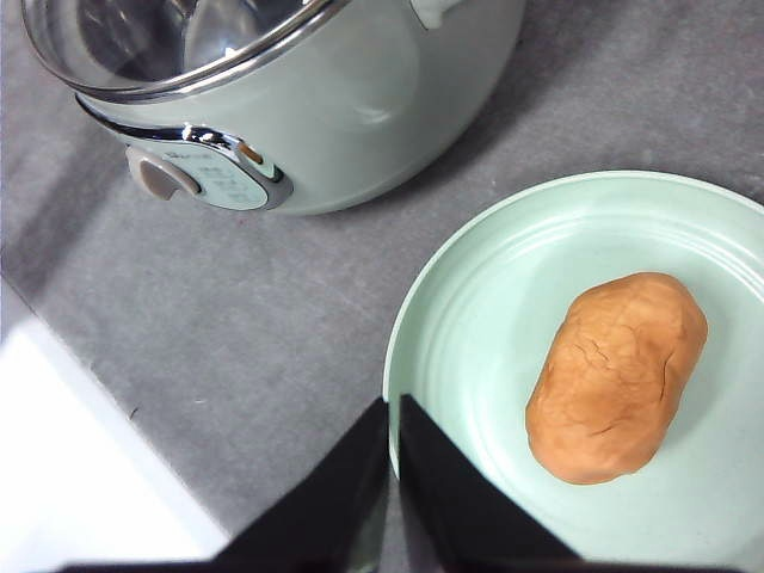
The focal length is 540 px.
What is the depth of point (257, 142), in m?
0.24
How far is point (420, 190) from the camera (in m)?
0.32
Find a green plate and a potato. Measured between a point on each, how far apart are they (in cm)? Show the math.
Green plate: pixel (484, 309), depth ≈ 27.9 cm
Potato: pixel (629, 339), depth ≈ 20.1 cm
Difference in the image plane ≈ 4.1 cm
Depth difference = 27.9 - 20.1 = 7.8 cm
Total distance = √(difference in the image plane² + depth difference²) = √(4.1² + 7.8²) = 8.8 cm
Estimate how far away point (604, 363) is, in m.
0.20
